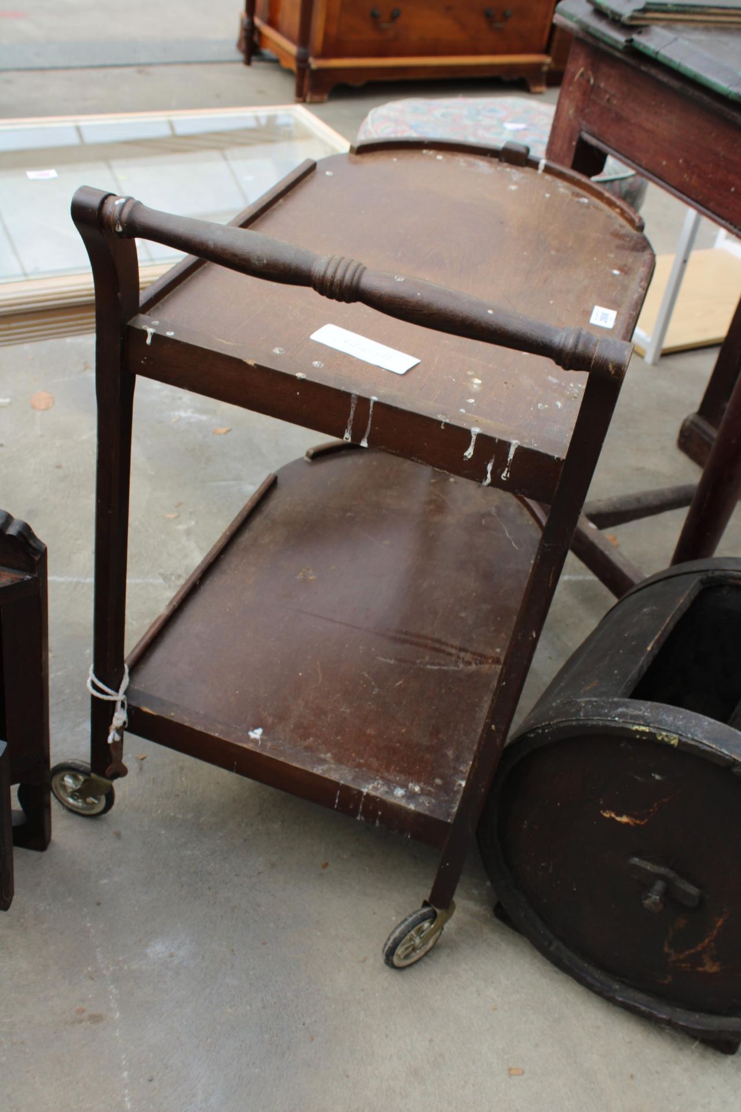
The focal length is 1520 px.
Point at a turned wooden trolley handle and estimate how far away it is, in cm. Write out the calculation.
Position in the image: (361, 286)
Endpoints: (72, 201), (628, 361)
Size in the image = sqrt((628 - 72)^2 + (361 - 201)^2) = 579 px
True size: about 46.2 cm
Depth = focal length * true size / size in the image = 1520 * 46.2 / 579 = 121.3 cm
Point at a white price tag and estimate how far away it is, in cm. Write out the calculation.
Position in the image: (365, 348)
Endpoints: (312, 333), (413, 366)
Size in the image = sqrt((413 - 312)^2 + (366 - 333)^2) = 106 px
True size: about 9.8 cm
Depth = focal length * true size / size in the image = 1520 * 9.8 / 106 = 140.5 cm
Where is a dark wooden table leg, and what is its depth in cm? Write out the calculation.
Position in the image: (112, 452)
Endpoints: (108, 198), (108, 776)
Size in the image = 776 - 198 = 578 px
True size: about 52.1 cm
Depth = focal length * true size / size in the image = 1520 * 52.1 / 578 = 137.0 cm
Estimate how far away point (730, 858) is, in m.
1.392
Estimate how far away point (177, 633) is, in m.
1.658
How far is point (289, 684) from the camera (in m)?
1.626
